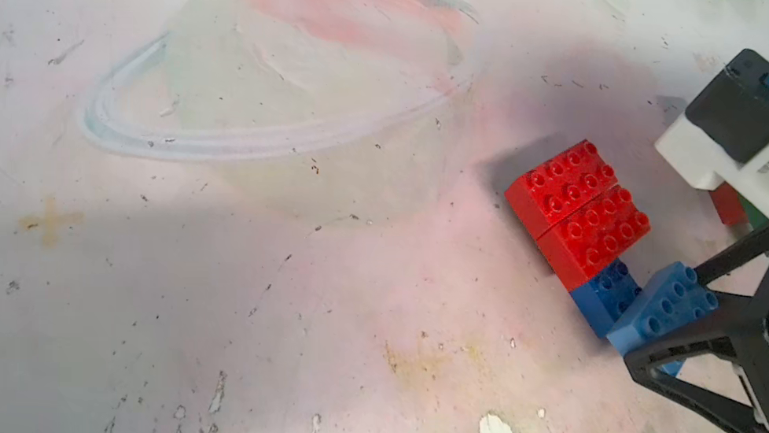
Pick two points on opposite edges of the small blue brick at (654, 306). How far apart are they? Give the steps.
Actual size ≈ 5.2 cm
Edges: (613, 327), (698, 285)
Size in pixels = √((698 − 613)² + (327 − 285)²) = 95 px
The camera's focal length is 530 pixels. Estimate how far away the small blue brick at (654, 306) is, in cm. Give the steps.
Depth = focal length × actual size / size in pixels = 530 × 5.2 / 95 = 29.0 cm
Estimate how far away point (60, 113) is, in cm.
26.1
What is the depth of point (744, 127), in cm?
20.6
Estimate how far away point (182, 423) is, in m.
0.221
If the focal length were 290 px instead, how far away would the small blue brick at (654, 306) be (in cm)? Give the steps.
Depth = focal length × actual size / size in pixels = 290 × 5.2 / 95 = 15.9 cm
